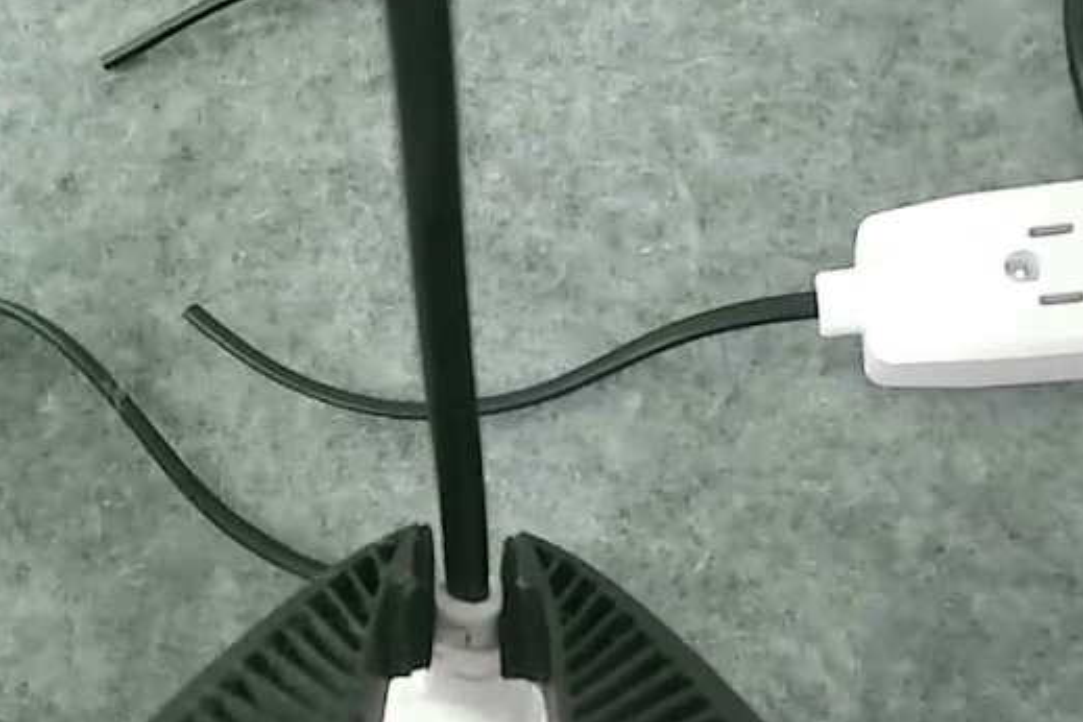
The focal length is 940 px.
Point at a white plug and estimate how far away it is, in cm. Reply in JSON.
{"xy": [1050, 282], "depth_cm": 15.4}
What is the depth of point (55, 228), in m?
0.224
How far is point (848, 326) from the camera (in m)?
0.168
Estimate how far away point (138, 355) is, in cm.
21.0
